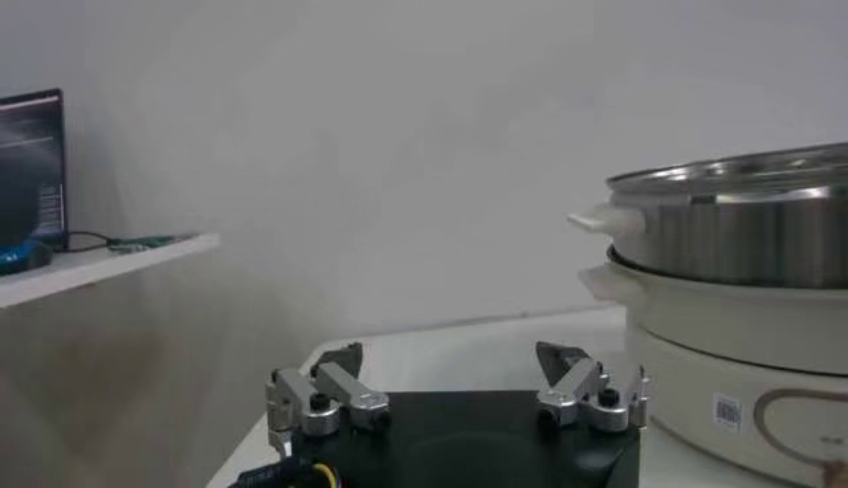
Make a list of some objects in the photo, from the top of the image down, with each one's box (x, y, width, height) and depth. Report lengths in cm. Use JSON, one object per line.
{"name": "black laptop", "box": [0, 89, 68, 163], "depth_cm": 68.3}
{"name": "stainless steel steamer pot", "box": [568, 143, 280, 146], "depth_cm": 26.5}
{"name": "white electric cooker", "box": [570, 145, 278, 343], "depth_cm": 29.2}
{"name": "white wall shelf", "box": [0, 233, 220, 76], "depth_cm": 39.1}

